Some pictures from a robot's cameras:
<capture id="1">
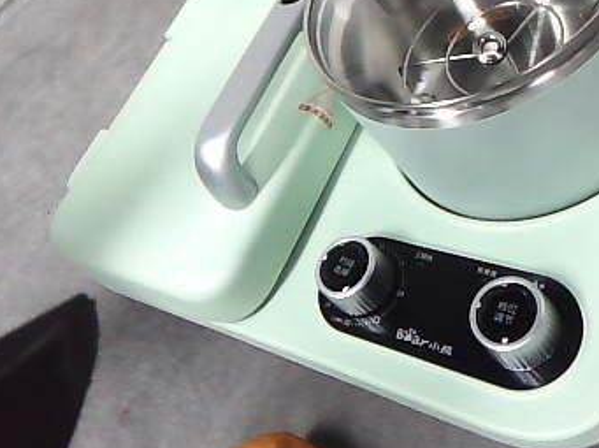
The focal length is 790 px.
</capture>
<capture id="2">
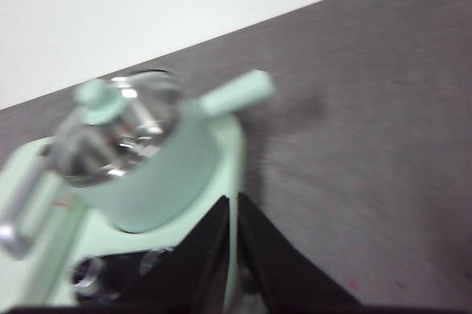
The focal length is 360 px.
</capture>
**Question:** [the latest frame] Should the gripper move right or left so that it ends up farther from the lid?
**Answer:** Right

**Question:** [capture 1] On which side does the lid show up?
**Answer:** Right

